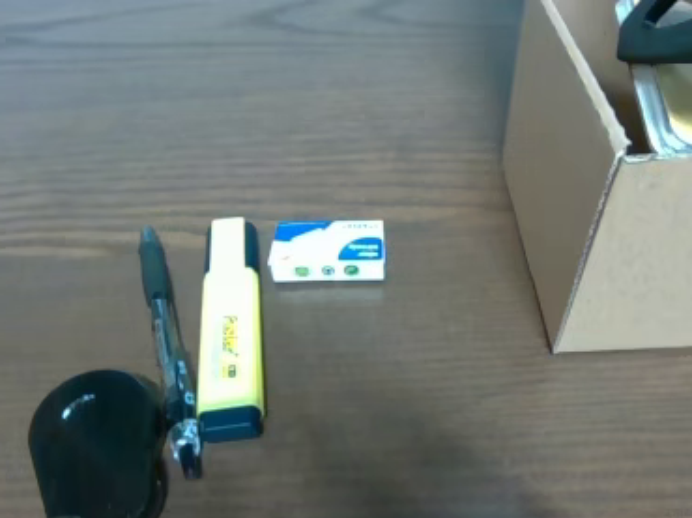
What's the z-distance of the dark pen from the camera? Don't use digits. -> twenty-eight centimetres
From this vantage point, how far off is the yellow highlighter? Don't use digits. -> twenty-five centimetres
